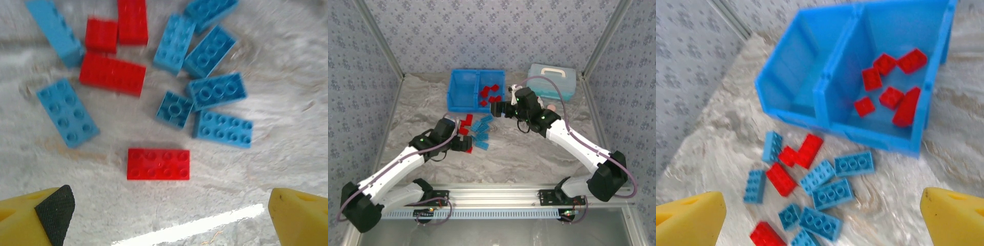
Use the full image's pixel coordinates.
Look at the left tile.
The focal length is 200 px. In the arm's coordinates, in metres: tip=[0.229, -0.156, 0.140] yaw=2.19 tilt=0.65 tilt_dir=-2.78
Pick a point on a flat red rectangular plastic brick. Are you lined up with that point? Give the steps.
Flat red rectangular plastic brick: at (158, 164)
Where the gripper would land if lowered vertically: (148, 178)
Error right in the picture: about 0.010 m
Error up in the picture: about 0.015 m
Picture right, in the arm's axes = (cos(yaw), sin(yaw)) = (cos(2.19), sin(2.19)) = (-0.580, 0.814)
Picture up, in the arm's axes = (-sin(yaw), cos(yaw)) = (-0.814, -0.580)
Move = error right * picture right + error up * picture up = 0.010 * (-0.580, 0.814) + 0.015 * (-0.814, -0.580) = (-0.018, -0.001) m
Goal = tip + move = (0.229, -0.156) + (-0.018, -0.001) = (0.211, -0.157) m
Length of the move = sqrt((-0.018)^2 + (-0.001)^2) = 0.018 m
Lined up (within 0.02 m)? 0.018 < 0.02, so yes
